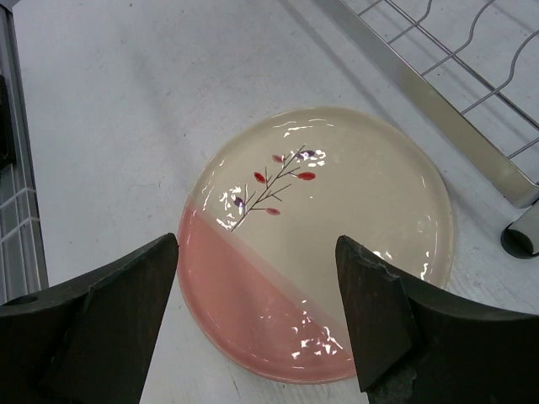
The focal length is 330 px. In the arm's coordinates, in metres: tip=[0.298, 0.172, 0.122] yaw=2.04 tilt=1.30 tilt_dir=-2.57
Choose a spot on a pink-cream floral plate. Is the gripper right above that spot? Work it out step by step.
Pink-cream floral plate: at (312, 176)
Where the gripper would land: (309, 283)
Gap right in the image: about 0.005 m
Gap up in the image: about 0.086 m
Image right, in the arm's axes = (cos(yaw), sin(yaw)) = (cos(2.04), sin(2.04)) = (-0.452, 0.892)
Image up, in the arm's axes = (-sin(yaw), cos(yaw)) = (-0.892, -0.452)
Move = gap right * image right + gap up * image up = 0.005 * (-0.452, 0.892) + 0.086 * (-0.892, -0.452) = (-0.079, -0.034) m
Goal = tip + move = (0.298, 0.172) + (-0.079, -0.034) = (0.219, 0.138) m
Distance to move = sqrt((-0.079)^2 + (-0.034)^2) = 0.086 m
Lined up (within 0.02 m)? 0.086 >= 0.02, so no
